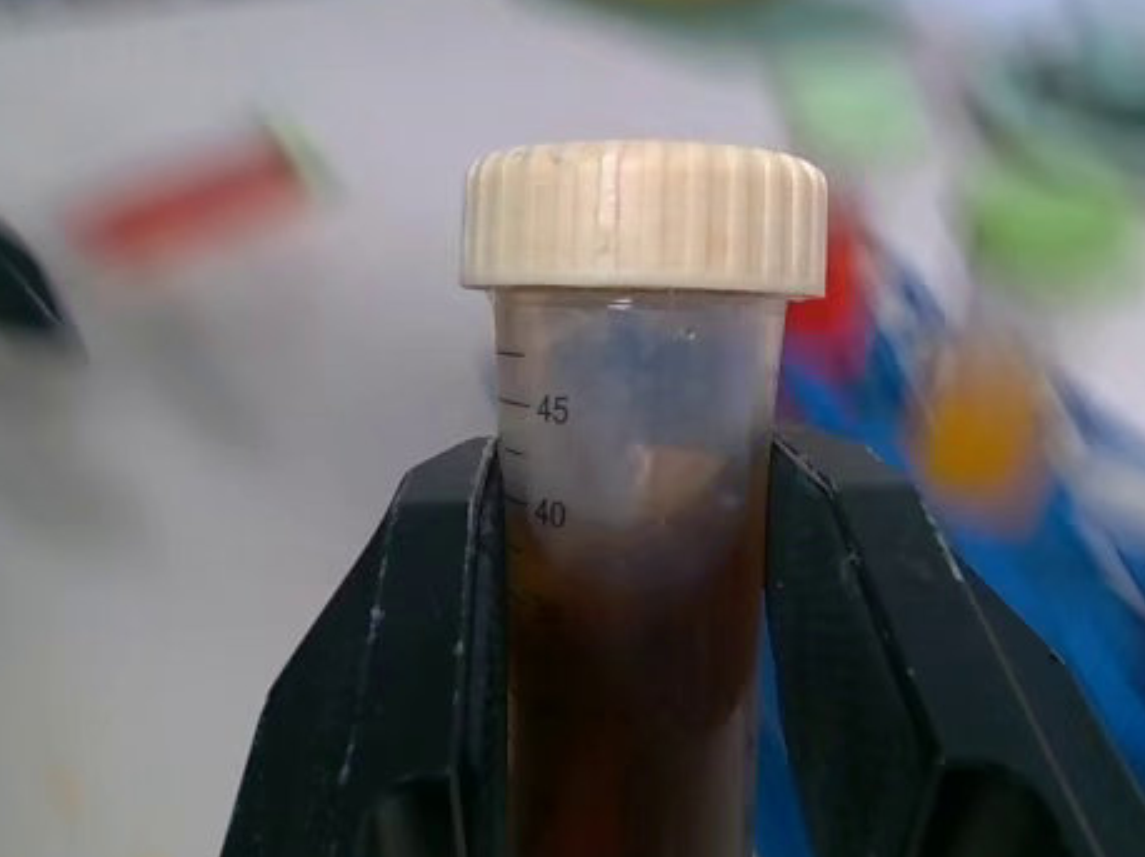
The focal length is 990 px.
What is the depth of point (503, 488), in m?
0.092
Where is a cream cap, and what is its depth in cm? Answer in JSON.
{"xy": [563, 216], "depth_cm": 8.3}
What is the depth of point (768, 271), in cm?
8.5
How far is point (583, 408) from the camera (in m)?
0.086
